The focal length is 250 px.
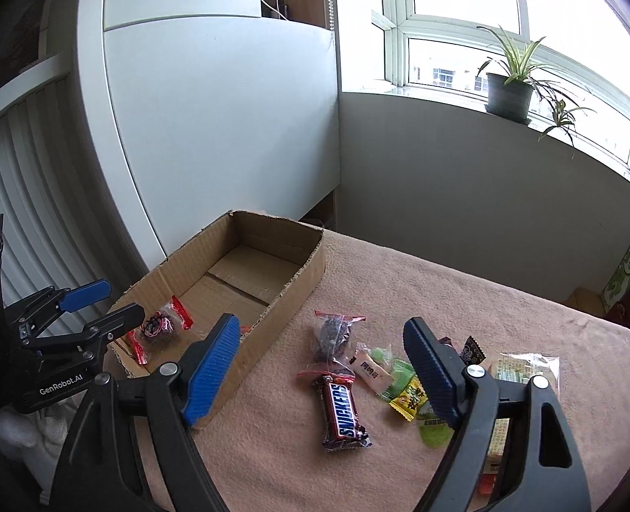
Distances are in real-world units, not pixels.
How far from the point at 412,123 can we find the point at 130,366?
0.777 meters

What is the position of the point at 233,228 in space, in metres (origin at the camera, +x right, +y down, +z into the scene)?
(-0.126, -0.043, 0.379)

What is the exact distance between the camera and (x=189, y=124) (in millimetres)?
315

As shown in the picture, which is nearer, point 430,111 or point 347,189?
point 430,111

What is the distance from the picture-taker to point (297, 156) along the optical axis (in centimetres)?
58.8

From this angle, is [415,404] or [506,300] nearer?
[415,404]

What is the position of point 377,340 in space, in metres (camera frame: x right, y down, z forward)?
(0.068, 0.092, 0.259)

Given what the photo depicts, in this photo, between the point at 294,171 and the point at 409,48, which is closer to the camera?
the point at 294,171

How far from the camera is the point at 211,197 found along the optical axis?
1.340 feet

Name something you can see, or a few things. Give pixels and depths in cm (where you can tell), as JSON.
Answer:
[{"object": "dark plum packet", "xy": [332, 336], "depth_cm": 23.3}, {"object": "potted plant", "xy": [507, 95], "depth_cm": 40.4}, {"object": "open cardboard box", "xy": [302, 279], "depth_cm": 26.6}, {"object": "biscuit packet", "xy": [519, 365], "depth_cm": 16.3}, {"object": "clear red-edged dark snack packet", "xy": [160, 324]}]

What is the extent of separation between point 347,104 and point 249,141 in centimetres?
38.7

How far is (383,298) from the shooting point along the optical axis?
0.987 feet

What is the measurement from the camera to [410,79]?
3.569 ft

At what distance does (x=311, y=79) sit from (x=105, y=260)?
24.22 inches

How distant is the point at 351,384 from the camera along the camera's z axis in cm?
21.4

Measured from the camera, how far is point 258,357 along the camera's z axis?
0.784 feet

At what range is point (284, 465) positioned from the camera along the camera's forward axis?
6.36 inches

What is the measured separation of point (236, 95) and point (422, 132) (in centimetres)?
49.7
